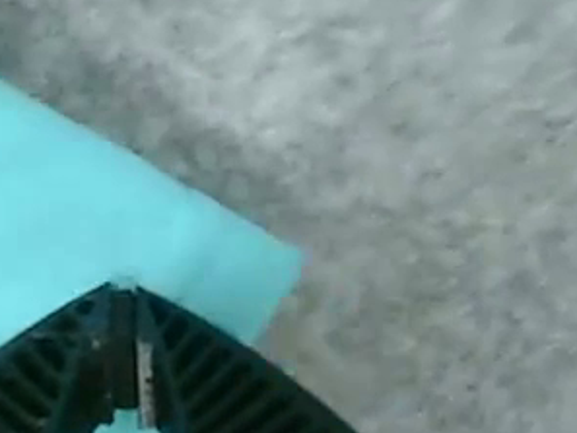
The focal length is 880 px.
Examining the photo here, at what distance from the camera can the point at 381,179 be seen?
5.52 inches

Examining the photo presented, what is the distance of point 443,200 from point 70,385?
0.068 metres

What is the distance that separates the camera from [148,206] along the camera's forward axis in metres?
0.131

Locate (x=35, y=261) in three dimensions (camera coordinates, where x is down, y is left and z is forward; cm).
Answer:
(0.7, 3.8, 13.2)

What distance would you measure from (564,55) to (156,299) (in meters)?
0.071

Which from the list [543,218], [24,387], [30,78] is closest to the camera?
[24,387]

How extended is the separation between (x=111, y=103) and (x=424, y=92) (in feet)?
0.154

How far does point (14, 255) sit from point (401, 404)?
0.072 m

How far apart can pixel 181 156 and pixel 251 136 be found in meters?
0.011

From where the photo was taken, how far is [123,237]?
132 millimetres

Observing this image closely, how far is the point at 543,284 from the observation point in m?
0.154

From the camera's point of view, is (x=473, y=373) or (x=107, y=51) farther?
(x=473, y=373)

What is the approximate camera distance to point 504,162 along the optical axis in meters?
0.143

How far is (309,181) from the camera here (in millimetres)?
138

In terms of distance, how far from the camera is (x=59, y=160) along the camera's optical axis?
0.416 feet

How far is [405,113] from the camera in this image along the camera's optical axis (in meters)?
0.136

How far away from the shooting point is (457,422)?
0.162 m

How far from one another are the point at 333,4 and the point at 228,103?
2.1 centimetres

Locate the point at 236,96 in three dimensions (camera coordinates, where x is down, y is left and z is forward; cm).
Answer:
(-1.8, 0.8, 13.1)

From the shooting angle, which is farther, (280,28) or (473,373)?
(473,373)

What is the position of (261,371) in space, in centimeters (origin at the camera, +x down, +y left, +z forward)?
(1.9, 0.3, 11.1)

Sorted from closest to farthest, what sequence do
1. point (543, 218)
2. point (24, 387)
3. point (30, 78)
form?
point (24, 387) → point (30, 78) → point (543, 218)

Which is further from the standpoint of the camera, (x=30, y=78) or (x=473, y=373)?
(x=473, y=373)
